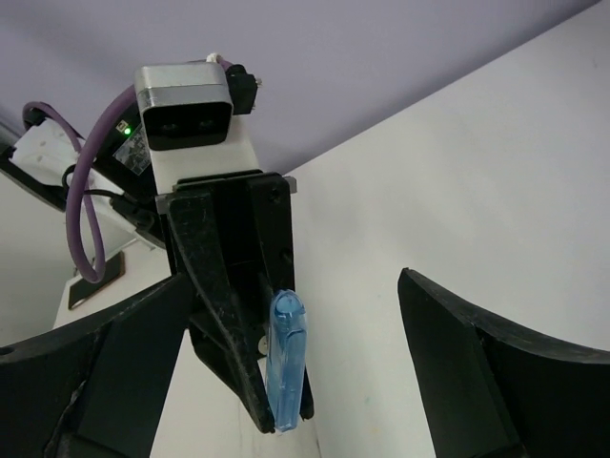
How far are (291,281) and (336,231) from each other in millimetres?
417

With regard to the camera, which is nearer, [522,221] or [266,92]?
[522,221]

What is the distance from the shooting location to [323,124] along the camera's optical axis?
2.346 ft

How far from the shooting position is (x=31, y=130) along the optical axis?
417mm

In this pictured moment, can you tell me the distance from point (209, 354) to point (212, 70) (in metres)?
0.15

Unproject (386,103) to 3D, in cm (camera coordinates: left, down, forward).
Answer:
(-14.8, -23.9, 69.9)

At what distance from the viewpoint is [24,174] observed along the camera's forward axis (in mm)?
428

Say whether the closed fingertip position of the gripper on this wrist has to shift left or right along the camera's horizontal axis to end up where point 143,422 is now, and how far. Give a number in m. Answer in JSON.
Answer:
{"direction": "left", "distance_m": 0.041}

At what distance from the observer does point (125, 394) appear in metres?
0.10

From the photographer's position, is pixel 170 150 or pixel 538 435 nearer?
pixel 538 435

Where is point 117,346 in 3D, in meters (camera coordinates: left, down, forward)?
(0.047, 0.028, 0.092)

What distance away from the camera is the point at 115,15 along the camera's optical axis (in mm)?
528

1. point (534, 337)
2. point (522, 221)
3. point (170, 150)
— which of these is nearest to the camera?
point (534, 337)

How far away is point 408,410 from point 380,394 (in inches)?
1.45

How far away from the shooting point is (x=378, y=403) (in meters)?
0.45

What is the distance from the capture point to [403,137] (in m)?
0.66

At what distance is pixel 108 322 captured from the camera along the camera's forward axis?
0.09 metres

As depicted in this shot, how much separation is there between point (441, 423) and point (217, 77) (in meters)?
0.17

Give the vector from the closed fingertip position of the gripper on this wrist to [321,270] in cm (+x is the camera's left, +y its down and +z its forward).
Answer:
(-2.8, 4.1, 43.9)

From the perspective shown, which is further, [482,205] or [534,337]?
[482,205]

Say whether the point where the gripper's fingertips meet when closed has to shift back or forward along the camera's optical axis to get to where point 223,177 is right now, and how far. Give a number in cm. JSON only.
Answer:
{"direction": "forward", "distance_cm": 6.3}

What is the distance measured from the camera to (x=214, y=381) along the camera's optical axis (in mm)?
575

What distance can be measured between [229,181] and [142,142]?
0.08 metres

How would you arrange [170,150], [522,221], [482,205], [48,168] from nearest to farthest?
[170,150], [48,168], [522,221], [482,205]

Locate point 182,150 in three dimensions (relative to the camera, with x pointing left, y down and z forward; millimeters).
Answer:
(67, -44, 203)

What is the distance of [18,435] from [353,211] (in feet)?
1.89

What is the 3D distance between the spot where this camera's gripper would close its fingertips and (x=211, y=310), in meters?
0.06
